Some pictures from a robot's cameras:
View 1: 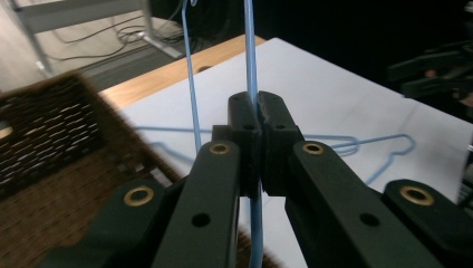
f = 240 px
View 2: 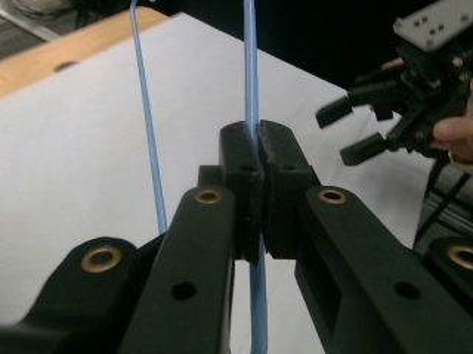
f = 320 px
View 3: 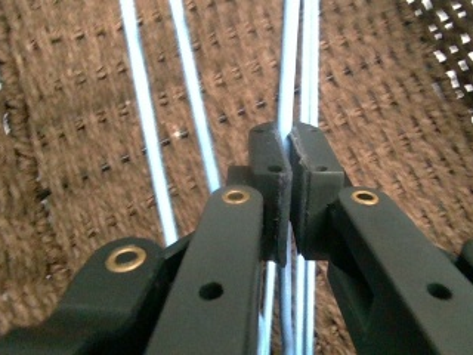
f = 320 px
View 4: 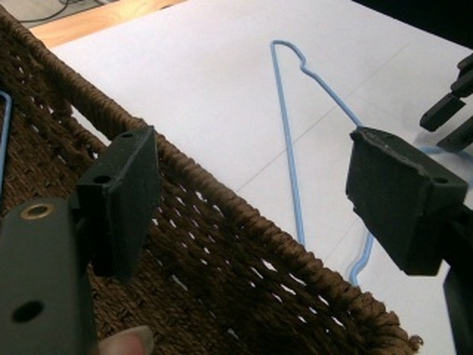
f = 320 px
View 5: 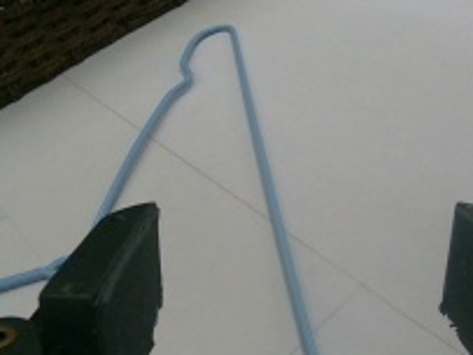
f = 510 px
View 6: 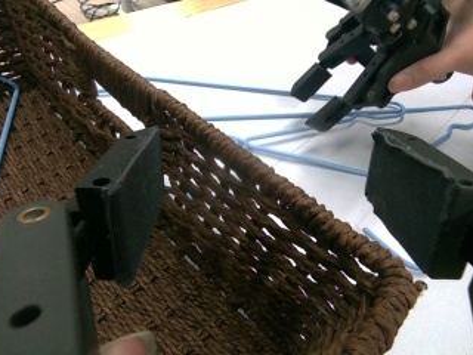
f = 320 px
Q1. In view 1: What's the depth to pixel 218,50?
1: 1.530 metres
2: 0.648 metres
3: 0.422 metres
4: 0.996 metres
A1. 2

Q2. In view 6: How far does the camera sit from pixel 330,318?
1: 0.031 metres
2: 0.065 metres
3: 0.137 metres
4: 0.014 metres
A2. 3

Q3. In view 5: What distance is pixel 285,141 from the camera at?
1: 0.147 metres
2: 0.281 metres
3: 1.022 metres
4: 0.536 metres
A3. 2

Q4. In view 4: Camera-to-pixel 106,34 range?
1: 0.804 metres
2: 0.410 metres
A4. 2

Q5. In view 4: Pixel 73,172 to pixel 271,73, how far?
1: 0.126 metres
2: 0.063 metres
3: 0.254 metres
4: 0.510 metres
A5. 3

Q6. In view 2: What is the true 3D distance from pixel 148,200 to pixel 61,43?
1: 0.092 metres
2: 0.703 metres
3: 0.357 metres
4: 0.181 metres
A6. 3

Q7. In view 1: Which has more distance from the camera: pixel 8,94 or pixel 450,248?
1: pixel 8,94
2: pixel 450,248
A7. 1

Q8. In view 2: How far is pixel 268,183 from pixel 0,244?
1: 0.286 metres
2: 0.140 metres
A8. 1

